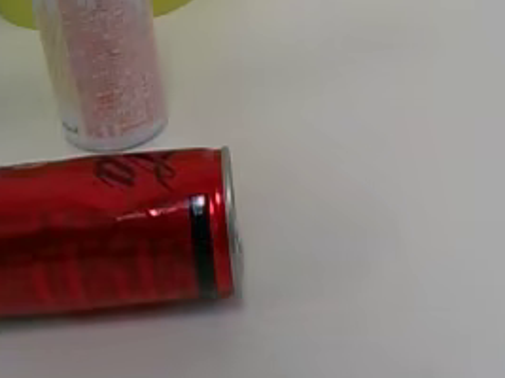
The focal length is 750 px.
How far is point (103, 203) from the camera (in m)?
0.246
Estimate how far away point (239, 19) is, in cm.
48.2
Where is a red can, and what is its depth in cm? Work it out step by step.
Pixel: (93, 233)
Endpoints: (69, 159), (85, 311)
Span in pixels = √((85 - 69)² + (311 - 159)²) = 153 px
Actual span ≈ 5.3 cm
Depth = focal length × actual span / span in pixels = 750 × 5.3 / 153 = 26.0 cm
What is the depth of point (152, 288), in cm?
25.2
